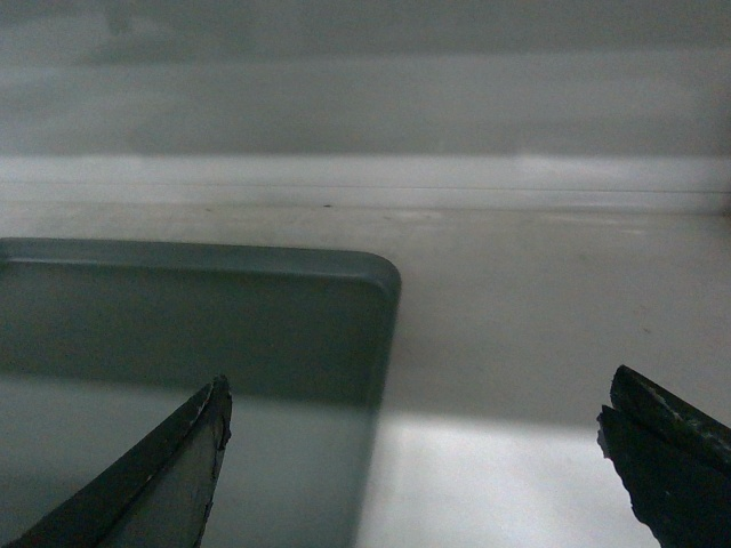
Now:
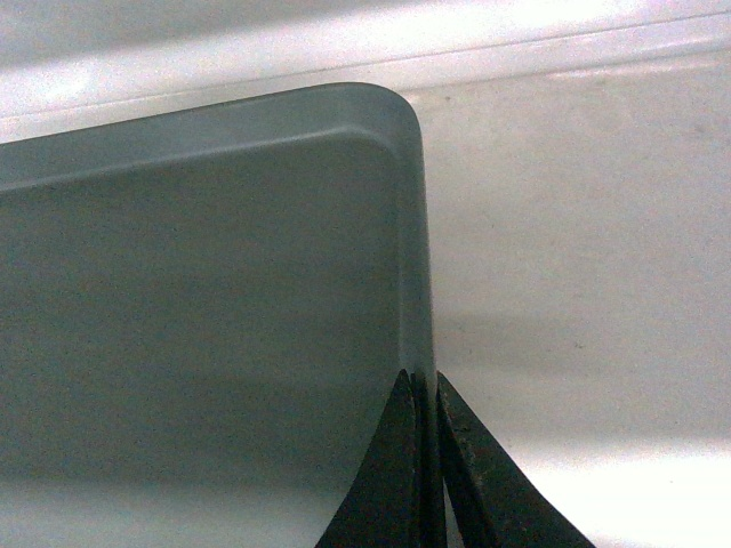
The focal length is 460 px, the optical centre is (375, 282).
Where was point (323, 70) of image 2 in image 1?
[346, 186]
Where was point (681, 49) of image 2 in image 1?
[582, 208]
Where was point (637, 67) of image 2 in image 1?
[554, 215]
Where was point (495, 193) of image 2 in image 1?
[446, 278]
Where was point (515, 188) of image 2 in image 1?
[460, 277]
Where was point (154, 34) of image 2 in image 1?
[238, 148]
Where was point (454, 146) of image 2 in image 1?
[425, 247]
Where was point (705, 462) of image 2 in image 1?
[538, 436]
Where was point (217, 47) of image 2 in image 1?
[277, 162]
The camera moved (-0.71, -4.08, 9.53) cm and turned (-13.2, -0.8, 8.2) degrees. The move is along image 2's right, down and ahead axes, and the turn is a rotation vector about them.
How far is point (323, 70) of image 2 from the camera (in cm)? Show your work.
In image 1: (346, 186)
Lens distortion: small
With the camera's turn undone = (346, 186) rotated by (13.2, 0.8, -8.2) degrees = (328, 73)
Disparity in x = 328 − 323 = 5 px, too small to triangulate
Depth ≈ 26.6 cm
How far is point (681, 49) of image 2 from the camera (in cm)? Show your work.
In image 1: (582, 208)
Lens distortion: small
With the camera's turn undone = (582, 208) rotated by (13.2, 0.8, -8.2) degrees = (584, 60)
Disparity in x = 584 − 681 = -97 px
Pixels from centre = 584 − 375 = 209 px
Depth = (focal length × move right − pixels from centre × move ahead) / disparity = (460 × (-0.71) − 209 × 9.53) / (-97) = (-326.6 − 1991.77) / (-97) = -2318.37 / (-97) = 23.9 cm
